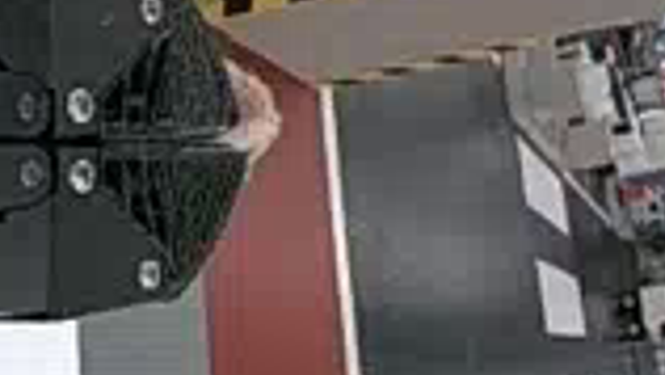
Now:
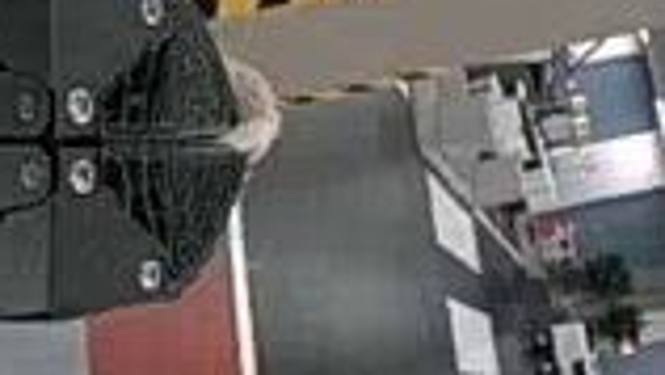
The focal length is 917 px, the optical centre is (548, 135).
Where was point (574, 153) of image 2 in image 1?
out of view
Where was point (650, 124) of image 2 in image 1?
out of view
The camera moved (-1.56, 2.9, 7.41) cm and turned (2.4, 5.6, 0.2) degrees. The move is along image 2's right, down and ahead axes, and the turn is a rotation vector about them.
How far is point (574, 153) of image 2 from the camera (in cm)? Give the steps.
Same point in image 1: out of view, so can't triangulate
Estimated depth ~ 1226.1 cm
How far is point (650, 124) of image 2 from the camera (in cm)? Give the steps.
Same point in image 1: out of view, so can't triangulate
Estimated depth ~ 1209.3 cm
